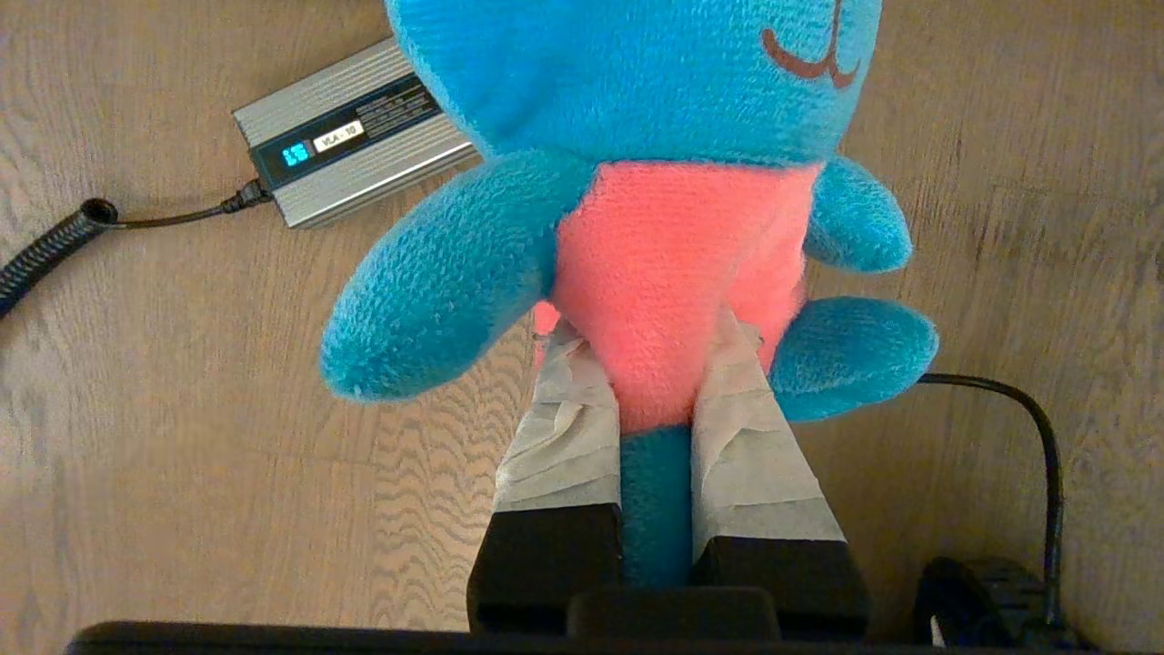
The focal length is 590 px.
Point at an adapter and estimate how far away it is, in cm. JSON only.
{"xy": [349, 133], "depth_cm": 46.5}
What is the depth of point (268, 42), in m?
0.501
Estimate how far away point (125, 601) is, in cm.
59.4
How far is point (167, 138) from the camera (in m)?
0.516
